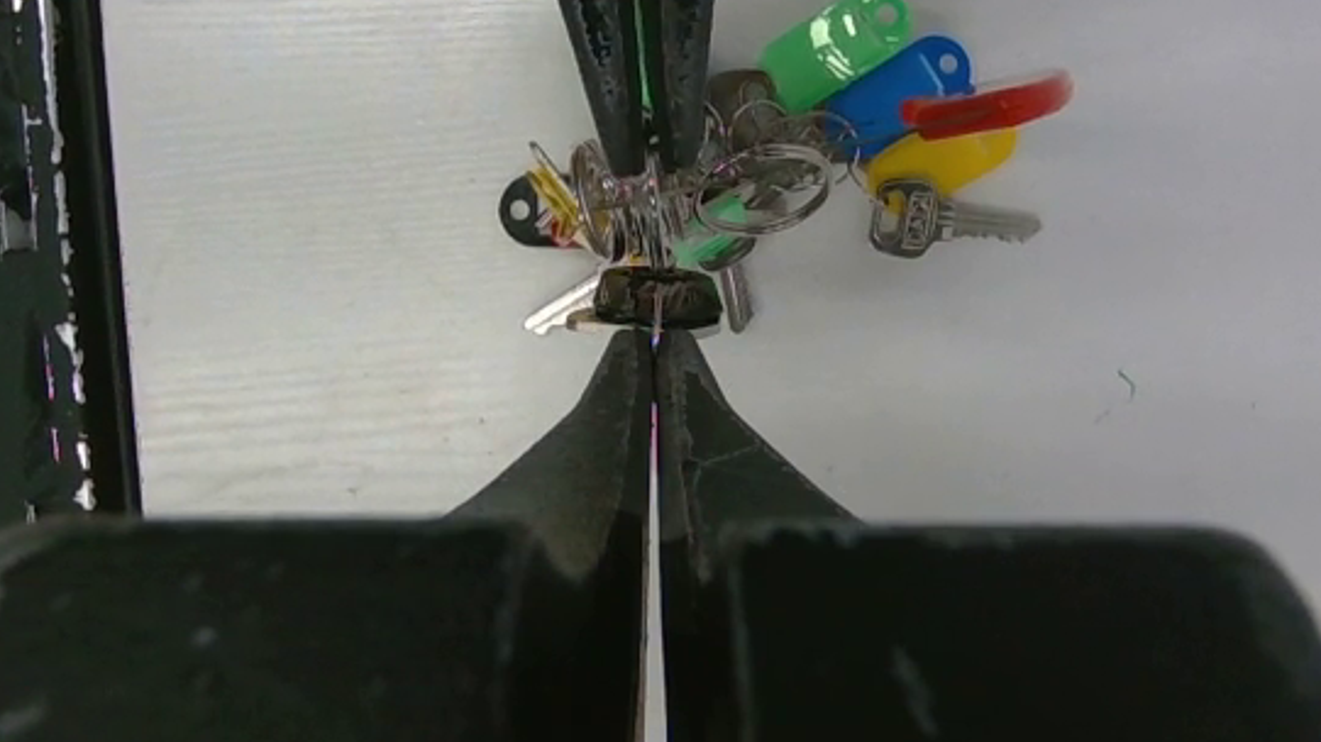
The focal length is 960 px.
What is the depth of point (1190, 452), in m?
0.30
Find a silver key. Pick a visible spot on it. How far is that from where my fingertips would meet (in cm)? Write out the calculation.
Where the fingertips would meet: pixel (657, 348), depth ≈ 14.9 cm
Silver key: pixel (931, 218), depth ≈ 28.4 cm
Ahead = object depth - fingertip depth = 28.4 - 14.9 = 13.5 cm
Right of the fingertips ≈ 8.0 cm
Down from the fingertips ≈ -2.3 cm
Total distance = sqrt(ahead^2 + right^2 + down^2) = sqrt(13.5^2 + 8.0^2 + (-2.3)^2) = 15.9 cm
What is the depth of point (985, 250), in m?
0.29
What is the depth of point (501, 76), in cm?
28.4
